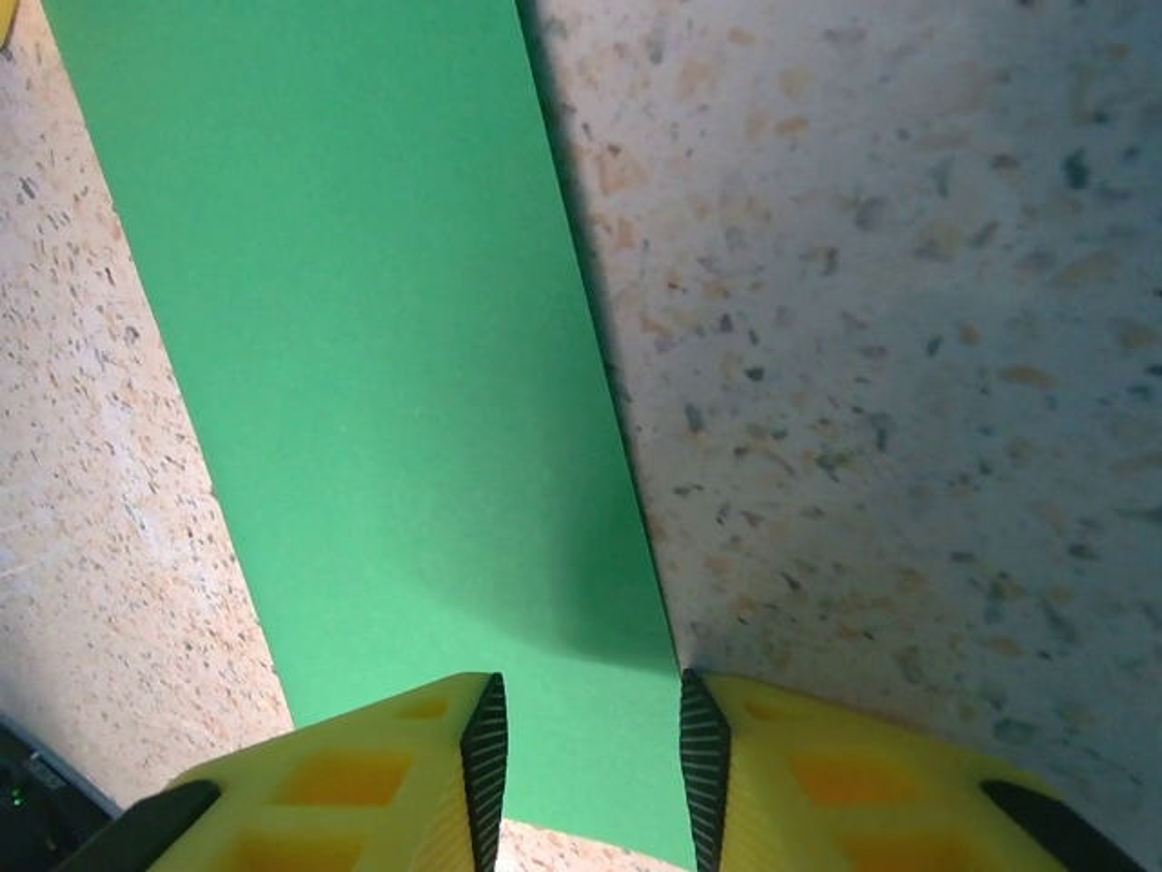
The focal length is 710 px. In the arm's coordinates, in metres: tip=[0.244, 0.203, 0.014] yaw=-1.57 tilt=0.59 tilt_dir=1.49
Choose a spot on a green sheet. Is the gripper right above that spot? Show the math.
Green sheet: at (333, 180)
Spot straight below the gripper: (624, 672)
Gap right in the picture ≈ -0.045 m
Gap up in the picture ≈ 0.064 m
Picture right, in the arm's axes = (cos(yaw), sin(yaw)) = (cos(-1.57), sin(-1.57)) = (0.001, -1.000)
Picture up, in the arm's axes = (-sin(yaw), cos(yaw)) = (1.000, 0.001)
Move = gap right × picture right + gap up × picture up = -0.045 × (0.001, -1.000) + 0.064 × (1.000, 0.001) = (0.064, 0.045) m
Target = tip + move = (0.244, 0.203) + (0.064, 0.045) = (0.308, 0.248) m
Distance to move = √(0.064² + 0.045²) = 0.078 m
Lined up (within 0.02 m)? 0.078 ≥ 0.02, so no
